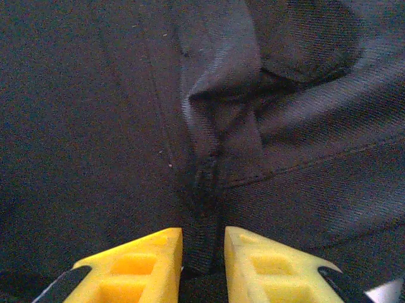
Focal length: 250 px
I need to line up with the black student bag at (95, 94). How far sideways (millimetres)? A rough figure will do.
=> 62 mm left
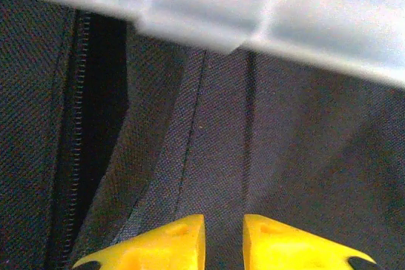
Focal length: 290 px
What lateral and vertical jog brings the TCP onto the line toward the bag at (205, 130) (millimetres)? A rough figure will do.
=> 8 mm left / 14 mm up
